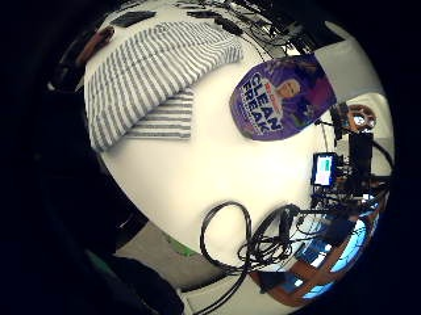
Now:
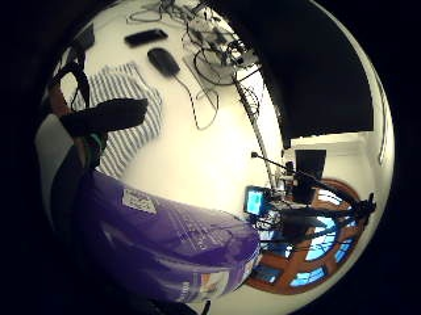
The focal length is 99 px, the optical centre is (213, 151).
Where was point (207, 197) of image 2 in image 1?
hidden
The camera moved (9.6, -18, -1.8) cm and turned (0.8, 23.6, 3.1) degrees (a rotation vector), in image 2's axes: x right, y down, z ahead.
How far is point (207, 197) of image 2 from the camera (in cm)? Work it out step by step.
Match in image 1: hidden, so can't triangulate
Depth ≈ 28.2 cm
